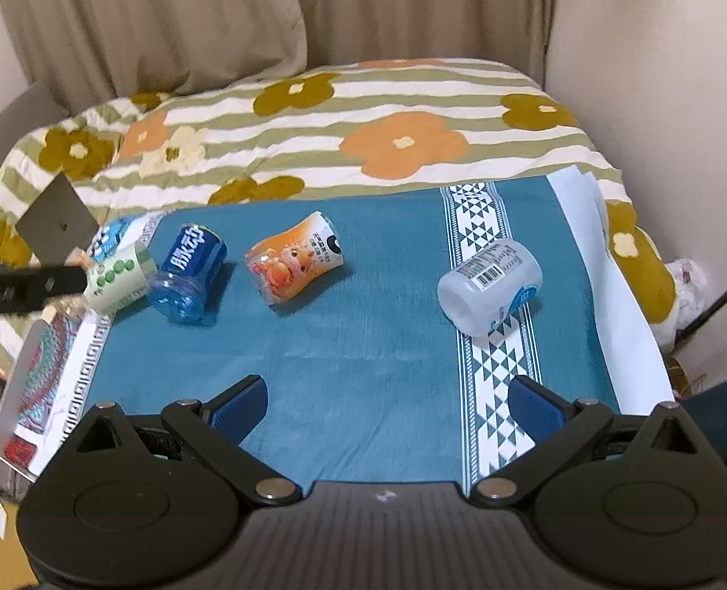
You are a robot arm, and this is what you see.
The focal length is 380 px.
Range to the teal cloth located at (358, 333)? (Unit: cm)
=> about 33.8 cm
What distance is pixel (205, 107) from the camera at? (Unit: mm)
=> about 1069 mm
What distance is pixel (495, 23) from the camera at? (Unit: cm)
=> about 108.2 cm
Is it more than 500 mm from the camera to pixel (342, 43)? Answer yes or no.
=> yes
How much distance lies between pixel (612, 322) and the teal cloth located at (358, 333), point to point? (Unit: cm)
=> about 22.0 cm
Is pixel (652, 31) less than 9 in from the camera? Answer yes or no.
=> no
